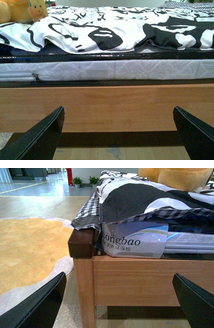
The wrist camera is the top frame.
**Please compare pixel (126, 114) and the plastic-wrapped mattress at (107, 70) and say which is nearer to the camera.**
the plastic-wrapped mattress at (107, 70)

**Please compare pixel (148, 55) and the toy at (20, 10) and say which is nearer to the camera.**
pixel (148, 55)

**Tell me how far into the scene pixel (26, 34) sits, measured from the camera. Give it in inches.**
around 11.5 in

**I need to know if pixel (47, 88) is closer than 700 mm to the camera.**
yes

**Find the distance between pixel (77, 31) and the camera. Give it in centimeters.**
around 32.9 cm

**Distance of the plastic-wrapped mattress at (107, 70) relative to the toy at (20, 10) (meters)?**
around 0.278 m

